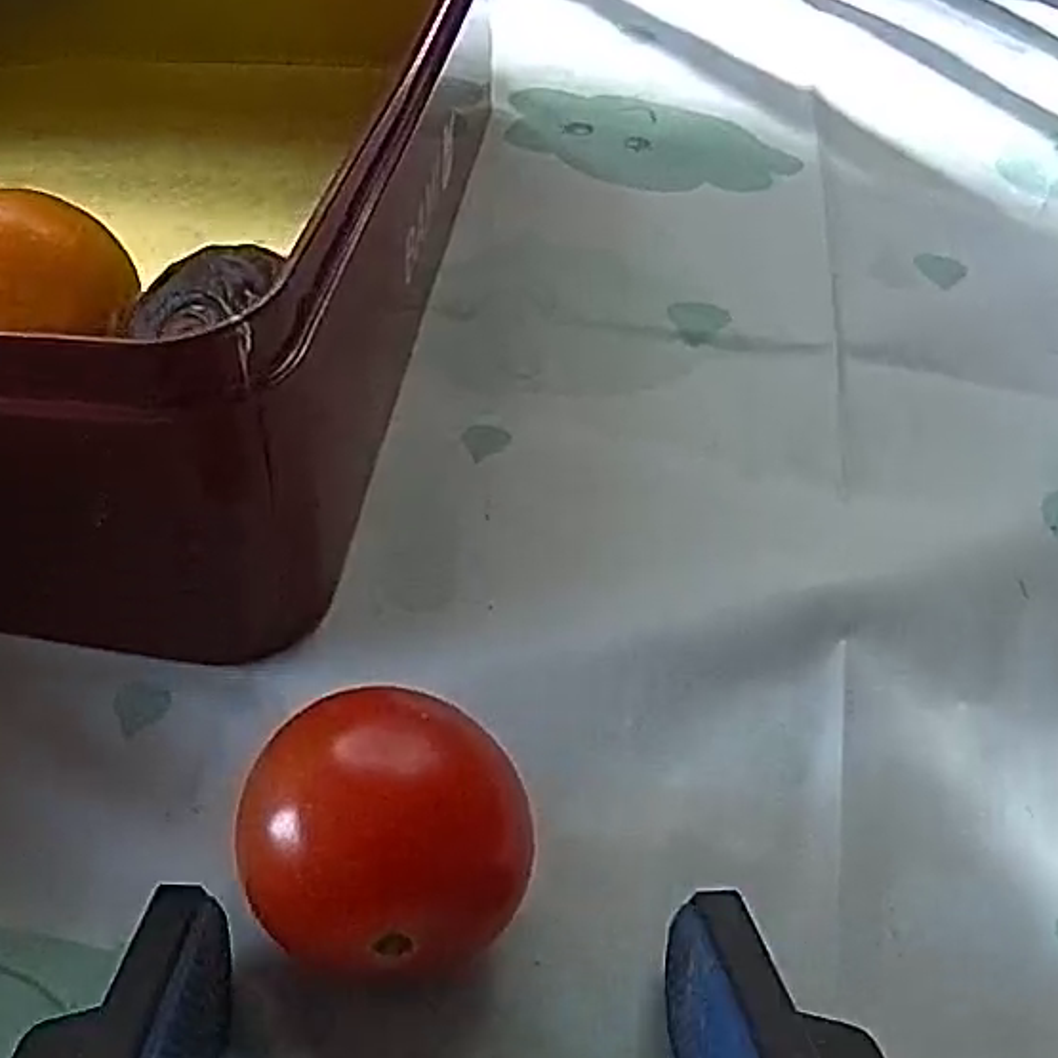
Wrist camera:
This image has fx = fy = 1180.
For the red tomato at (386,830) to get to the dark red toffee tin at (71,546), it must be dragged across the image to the left.
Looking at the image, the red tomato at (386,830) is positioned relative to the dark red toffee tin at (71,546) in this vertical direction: down.
